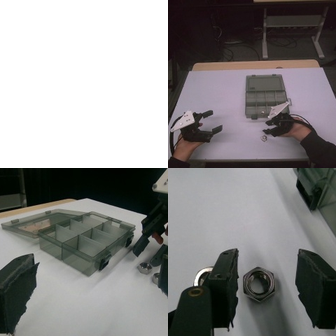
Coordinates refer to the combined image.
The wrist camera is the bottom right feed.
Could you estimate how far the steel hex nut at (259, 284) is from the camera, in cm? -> 12.4 cm.
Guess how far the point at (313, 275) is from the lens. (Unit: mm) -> 75 mm.
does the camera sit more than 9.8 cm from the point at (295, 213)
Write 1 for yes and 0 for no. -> 1
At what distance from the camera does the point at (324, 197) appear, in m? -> 0.122 m.
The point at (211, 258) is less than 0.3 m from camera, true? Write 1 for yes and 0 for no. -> 1
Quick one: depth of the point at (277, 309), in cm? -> 11.7 cm.
